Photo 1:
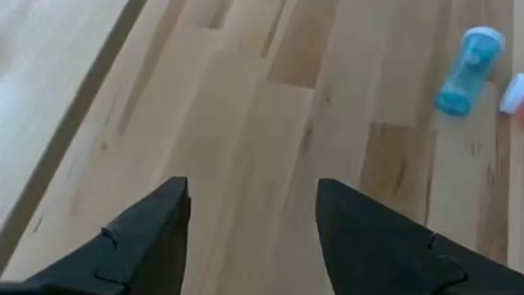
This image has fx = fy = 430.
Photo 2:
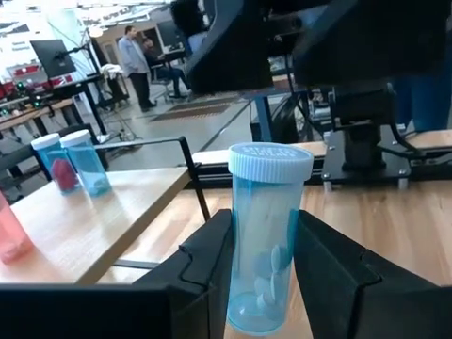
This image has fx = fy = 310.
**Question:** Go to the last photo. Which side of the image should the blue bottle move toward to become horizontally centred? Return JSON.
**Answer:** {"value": "right"}

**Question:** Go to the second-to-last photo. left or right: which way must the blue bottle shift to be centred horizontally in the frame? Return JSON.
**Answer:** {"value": "left"}

